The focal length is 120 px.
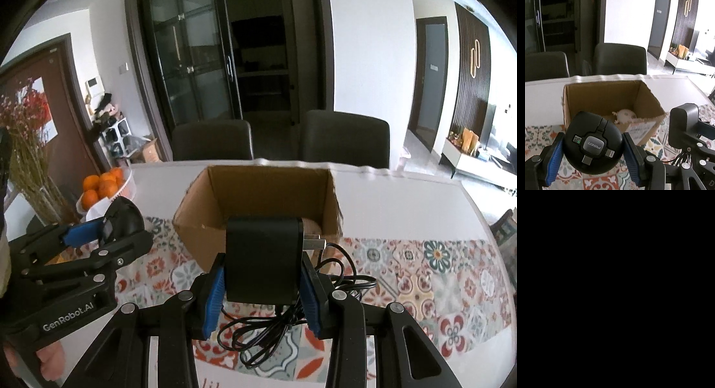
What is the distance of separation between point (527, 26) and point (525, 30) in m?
0.063

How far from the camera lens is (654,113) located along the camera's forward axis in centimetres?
33.6

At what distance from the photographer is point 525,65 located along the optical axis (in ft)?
1.750

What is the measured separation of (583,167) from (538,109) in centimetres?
43.7

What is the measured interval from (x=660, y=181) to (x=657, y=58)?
347.9 cm

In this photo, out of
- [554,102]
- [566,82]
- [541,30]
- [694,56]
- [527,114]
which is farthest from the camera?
[694,56]

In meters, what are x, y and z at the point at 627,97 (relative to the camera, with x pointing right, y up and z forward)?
(0.026, -0.008, 0.416)

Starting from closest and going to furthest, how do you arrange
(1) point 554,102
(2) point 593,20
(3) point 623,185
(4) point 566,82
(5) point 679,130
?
(5) point 679,130
(3) point 623,185
(1) point 554,102
(4) point 566,82
(2) point 593,20

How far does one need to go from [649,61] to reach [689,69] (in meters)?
1.024

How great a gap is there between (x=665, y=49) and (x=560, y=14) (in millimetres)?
2609

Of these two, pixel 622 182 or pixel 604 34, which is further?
pixel 604 34

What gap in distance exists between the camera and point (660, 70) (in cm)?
266.1

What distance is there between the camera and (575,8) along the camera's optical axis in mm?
1174

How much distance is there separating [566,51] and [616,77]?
246.4 centimetres

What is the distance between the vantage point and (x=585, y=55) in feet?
5.277

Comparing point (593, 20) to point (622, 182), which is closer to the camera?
point (622, 182)

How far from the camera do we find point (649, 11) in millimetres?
1253

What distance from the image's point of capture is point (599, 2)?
108.3 cm

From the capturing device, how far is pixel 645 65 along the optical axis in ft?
2.907

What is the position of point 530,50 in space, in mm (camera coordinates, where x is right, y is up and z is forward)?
(-1069, 591, 1169)

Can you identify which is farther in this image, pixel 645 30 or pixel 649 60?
pixel 649 60

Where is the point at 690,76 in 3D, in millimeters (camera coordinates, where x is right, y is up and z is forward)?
(1700, 446, 2622)

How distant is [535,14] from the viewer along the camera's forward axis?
92.2cm
